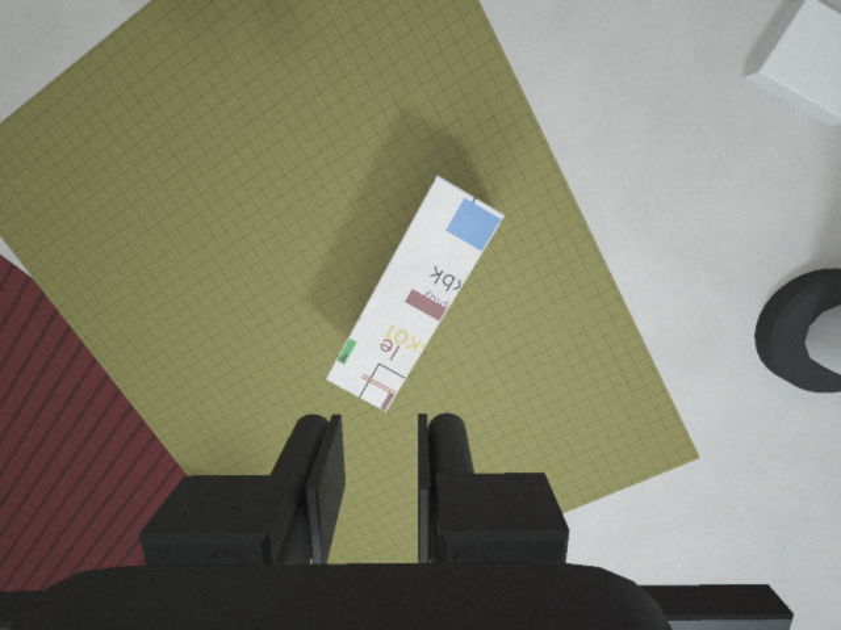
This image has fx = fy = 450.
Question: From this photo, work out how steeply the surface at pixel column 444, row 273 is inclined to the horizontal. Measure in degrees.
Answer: 0

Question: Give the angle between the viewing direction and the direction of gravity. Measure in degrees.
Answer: 16

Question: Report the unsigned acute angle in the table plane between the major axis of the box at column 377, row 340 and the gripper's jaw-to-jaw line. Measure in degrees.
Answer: 60

